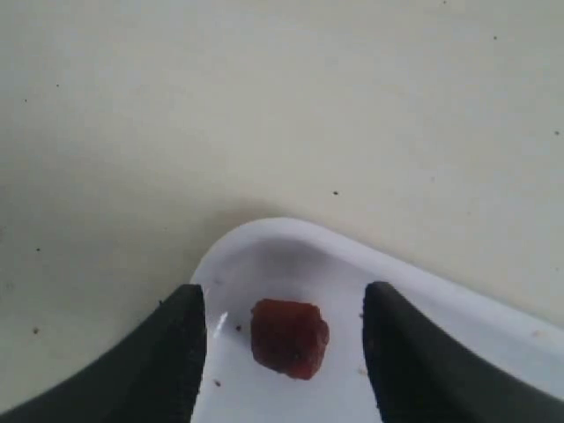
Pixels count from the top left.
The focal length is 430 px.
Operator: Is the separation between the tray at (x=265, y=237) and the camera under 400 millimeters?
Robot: yes
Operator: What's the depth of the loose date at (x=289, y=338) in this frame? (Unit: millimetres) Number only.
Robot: 128
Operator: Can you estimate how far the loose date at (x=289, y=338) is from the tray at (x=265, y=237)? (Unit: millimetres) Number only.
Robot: 35
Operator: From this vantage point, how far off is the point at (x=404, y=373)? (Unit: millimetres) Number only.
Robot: 88
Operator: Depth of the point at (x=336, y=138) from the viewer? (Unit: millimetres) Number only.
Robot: 155
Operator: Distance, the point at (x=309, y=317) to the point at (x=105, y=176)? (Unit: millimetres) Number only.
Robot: 98
